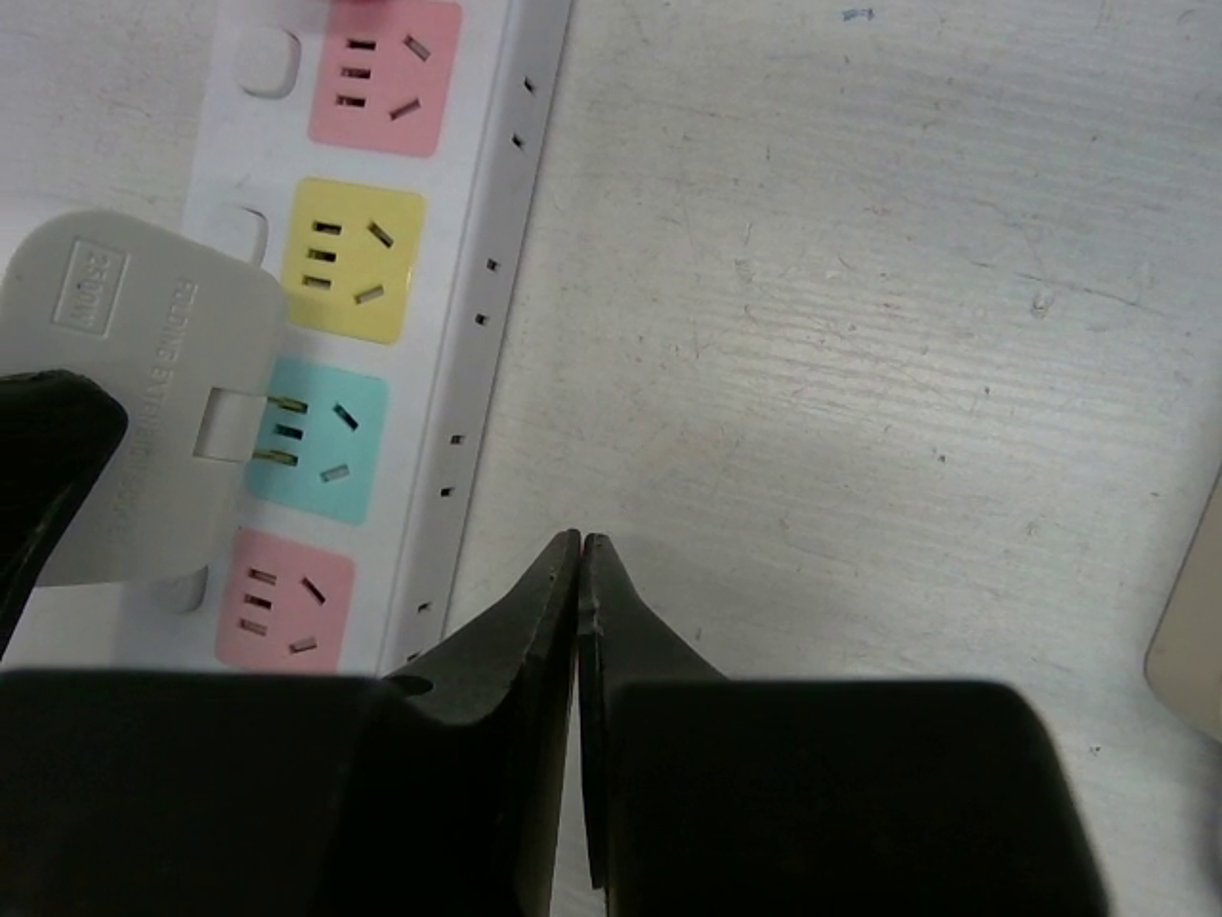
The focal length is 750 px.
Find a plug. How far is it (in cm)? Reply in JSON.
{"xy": [117, 300], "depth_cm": 12.9}
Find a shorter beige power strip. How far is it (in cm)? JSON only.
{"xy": [1186, 650], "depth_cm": 14.5}
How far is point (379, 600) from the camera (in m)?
0.17
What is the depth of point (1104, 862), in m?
0.16
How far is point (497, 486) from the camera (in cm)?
19.5
